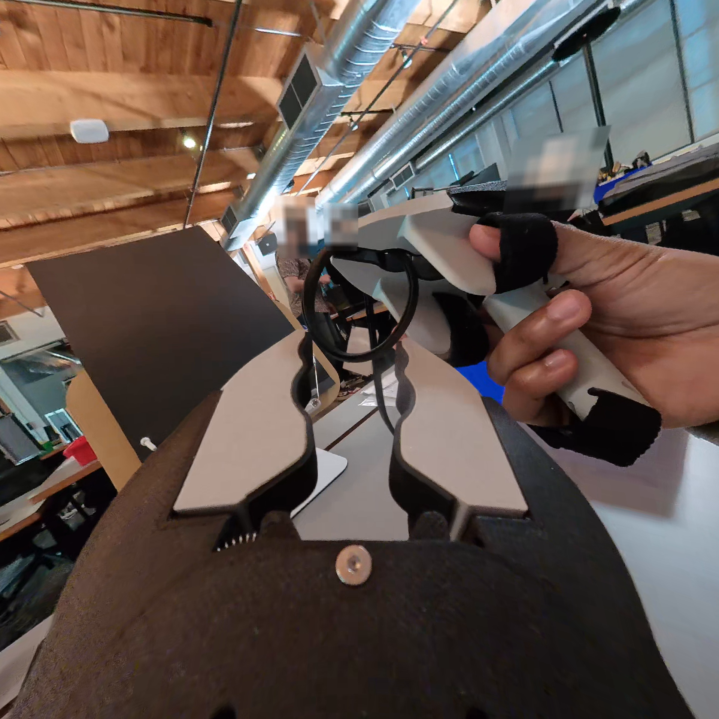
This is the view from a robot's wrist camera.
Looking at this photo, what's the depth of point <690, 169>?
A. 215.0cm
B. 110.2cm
B
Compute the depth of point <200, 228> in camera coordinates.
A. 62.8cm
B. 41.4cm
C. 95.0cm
A
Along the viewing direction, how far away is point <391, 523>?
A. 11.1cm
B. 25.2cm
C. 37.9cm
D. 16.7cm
C
